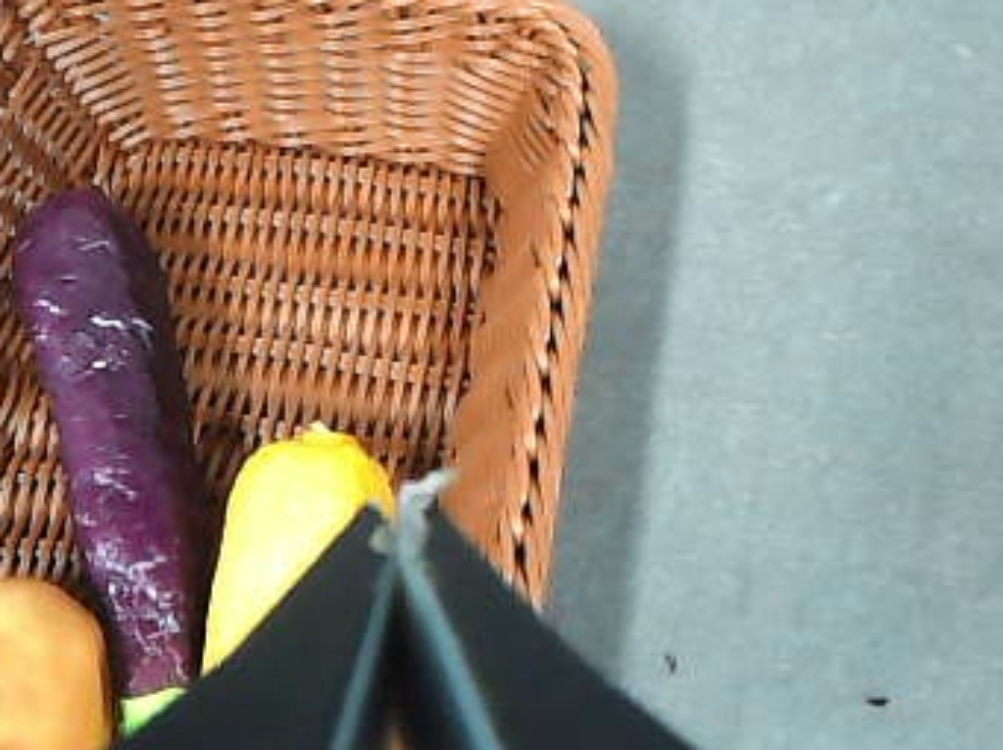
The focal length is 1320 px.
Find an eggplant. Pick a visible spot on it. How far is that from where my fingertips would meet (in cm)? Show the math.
Where the fingertips would meet: pixel (413, 530), depth ≈ 13.4 cm
Eggplant: pixel (86, 277), depth ≈ 35.0 cm
Forward = object depth − fingertip depth = 35.0 − 13.4 = 21.6 cm
Right of the fingertips ≈ -8.6 cm
Down from the fingertips ≈ -2.5 cm
Distance = √(forward² + right² + down²) = √(21.6² + (-8.6)² + (-2.5)²) = 23.4 cm
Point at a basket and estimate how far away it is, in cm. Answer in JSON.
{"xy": [363, 160], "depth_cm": 41.6}
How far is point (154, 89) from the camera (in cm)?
40.1
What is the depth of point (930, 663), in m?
0.349
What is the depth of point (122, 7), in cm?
37.4
